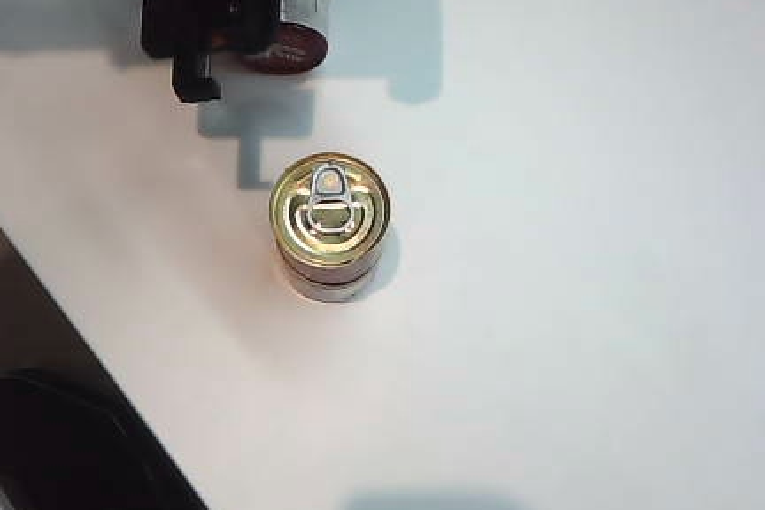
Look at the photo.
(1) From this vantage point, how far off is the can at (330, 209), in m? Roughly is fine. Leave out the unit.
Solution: 0.36
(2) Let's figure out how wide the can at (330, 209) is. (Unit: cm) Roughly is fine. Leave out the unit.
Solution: 5
